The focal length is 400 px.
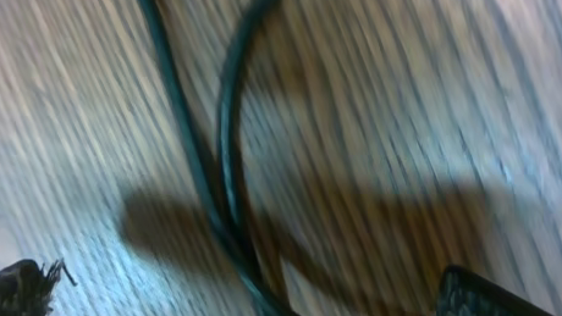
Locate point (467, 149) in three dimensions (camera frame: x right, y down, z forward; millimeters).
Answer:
(45, -2, 100)

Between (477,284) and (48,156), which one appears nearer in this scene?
(477,284)

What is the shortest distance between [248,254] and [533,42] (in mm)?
87

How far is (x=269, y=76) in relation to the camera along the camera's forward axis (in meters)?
0.103

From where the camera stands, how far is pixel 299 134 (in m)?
0.104

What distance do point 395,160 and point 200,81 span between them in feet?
0.179

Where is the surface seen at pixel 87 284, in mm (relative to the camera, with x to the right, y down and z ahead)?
(-60, 39, 119)

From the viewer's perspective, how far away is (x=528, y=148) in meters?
0.099

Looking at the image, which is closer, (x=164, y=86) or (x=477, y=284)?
(x=477, y=284)

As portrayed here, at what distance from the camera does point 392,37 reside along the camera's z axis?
9.8 centimetres

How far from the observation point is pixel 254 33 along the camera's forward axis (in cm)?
10.1

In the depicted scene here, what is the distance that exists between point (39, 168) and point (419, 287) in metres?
0.113

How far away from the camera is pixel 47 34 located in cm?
10.8

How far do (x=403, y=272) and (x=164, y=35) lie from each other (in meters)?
0.089

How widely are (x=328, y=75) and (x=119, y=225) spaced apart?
74 mm

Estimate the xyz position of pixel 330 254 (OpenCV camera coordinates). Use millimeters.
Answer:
(13, 26, 108)

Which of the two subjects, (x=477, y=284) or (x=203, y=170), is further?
(x=203, y=170)

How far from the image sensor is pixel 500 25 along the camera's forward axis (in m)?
0.095

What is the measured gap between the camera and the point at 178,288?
0.378ft

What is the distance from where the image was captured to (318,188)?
10.6 centimetres
